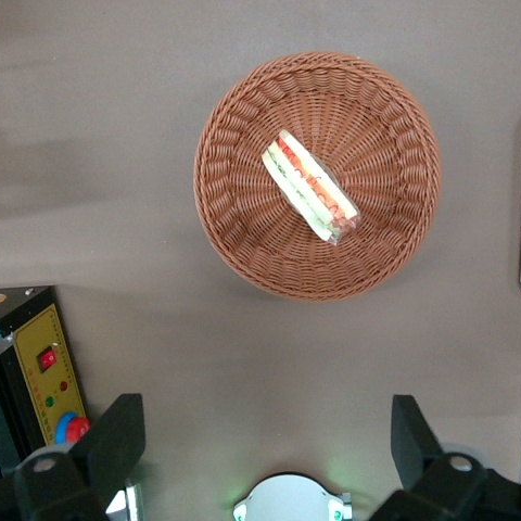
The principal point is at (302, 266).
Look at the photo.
<question>vector from the fingertips to the sandwich, camera axes (x right, y down, z forward), in m?</question>
<answer>(0.021, -0.139, 0.301)</answer>
